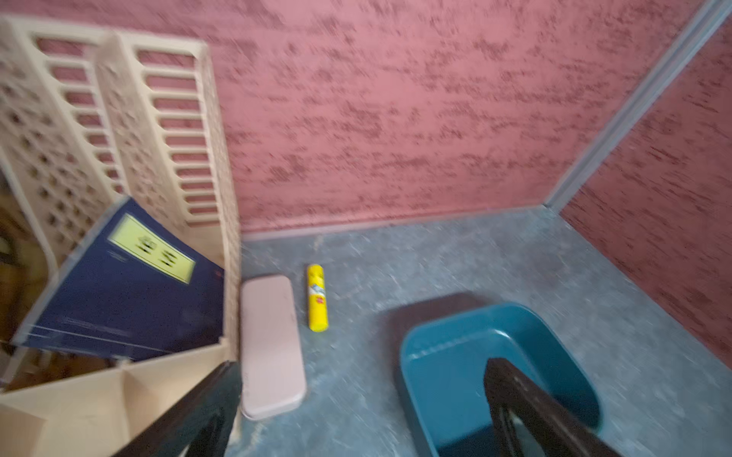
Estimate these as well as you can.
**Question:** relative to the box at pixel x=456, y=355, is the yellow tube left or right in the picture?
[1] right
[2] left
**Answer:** 2

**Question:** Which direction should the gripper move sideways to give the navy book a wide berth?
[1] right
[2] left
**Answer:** 1

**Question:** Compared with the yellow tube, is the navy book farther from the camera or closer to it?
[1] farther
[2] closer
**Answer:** 2

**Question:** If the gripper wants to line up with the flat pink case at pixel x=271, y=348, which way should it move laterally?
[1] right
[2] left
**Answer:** 2

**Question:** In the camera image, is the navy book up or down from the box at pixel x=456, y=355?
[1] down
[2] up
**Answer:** 2

